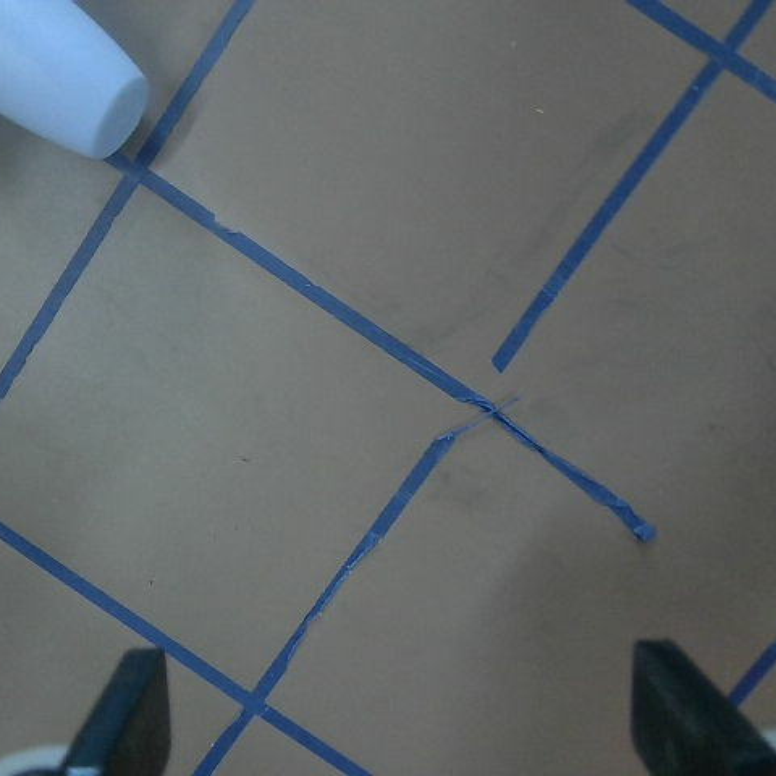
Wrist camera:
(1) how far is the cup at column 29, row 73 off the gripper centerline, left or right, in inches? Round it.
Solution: 7 to the left
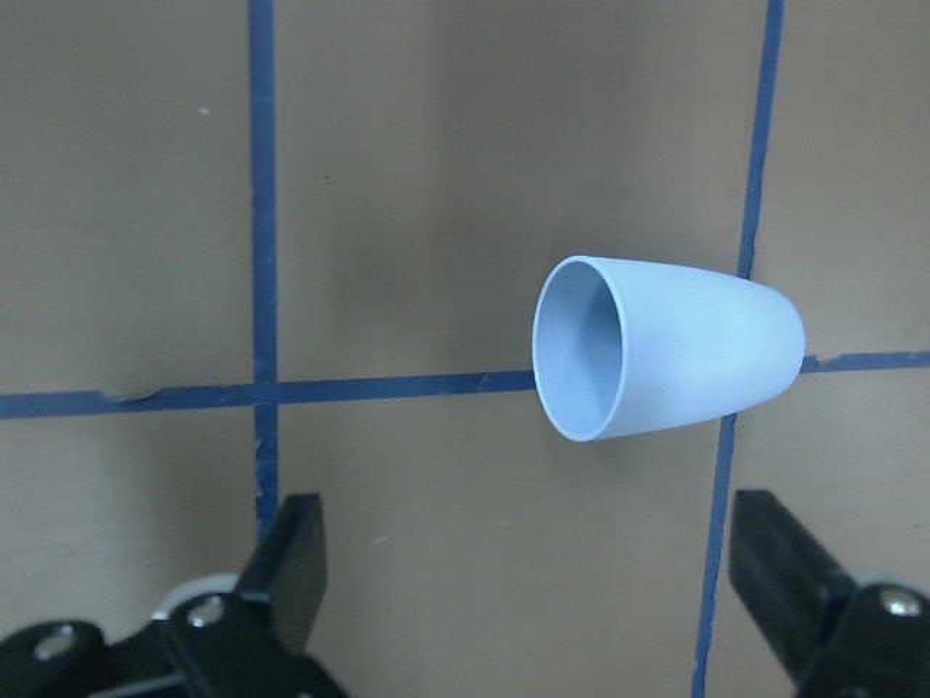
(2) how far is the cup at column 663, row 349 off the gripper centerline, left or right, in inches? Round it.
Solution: 2 to the right
